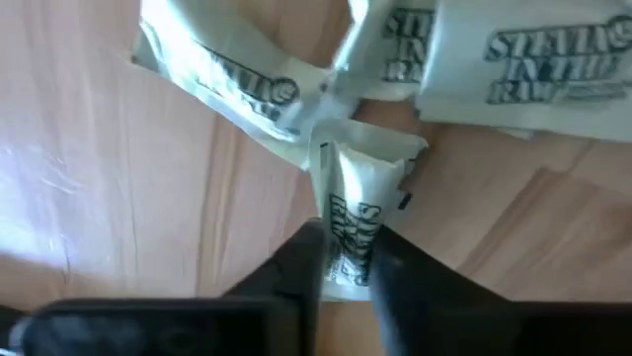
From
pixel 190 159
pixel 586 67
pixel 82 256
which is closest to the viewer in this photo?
pixel 586 67

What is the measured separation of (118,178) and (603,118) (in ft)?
0.520

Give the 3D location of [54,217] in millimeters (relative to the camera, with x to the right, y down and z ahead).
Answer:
(-114, 16, 137)

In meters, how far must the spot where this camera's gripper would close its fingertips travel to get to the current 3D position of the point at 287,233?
0.027

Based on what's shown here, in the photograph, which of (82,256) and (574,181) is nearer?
(574,181)

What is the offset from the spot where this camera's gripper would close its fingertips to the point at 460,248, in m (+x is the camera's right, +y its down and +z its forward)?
(0.042, 0.006, 0.007)

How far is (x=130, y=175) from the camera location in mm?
120

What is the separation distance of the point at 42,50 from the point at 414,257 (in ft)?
0.408

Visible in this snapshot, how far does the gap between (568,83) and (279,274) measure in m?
0.086

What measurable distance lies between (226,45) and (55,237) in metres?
0.129

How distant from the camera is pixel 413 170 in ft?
0.333

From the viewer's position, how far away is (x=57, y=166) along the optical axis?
0.399ft

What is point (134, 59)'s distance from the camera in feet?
0.312

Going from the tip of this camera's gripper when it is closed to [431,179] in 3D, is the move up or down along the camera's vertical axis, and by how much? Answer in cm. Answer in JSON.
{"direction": "up", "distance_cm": 2.0}

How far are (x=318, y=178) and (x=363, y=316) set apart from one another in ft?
0.273

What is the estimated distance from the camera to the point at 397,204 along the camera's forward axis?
109mm

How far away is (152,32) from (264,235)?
0.078 m

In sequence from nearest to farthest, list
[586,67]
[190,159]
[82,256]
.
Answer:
[586,67]
[190,159]
[82,256]

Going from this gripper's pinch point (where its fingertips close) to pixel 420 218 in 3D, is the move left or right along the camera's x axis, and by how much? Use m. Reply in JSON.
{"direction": "right", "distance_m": 0.026}

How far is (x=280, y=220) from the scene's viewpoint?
0.397 feet

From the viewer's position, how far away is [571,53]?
0.254ft

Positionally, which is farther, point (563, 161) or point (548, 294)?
point (548, 294)

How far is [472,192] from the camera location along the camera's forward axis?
104 millimetres

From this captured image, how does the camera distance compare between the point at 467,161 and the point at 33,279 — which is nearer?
the point at 467,161

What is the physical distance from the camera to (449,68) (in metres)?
0.082

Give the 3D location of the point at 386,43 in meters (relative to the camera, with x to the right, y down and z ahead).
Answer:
(0.017, -0.035, 0.081)

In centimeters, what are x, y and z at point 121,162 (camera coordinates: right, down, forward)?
(-7.2, -0.7, 11.7)
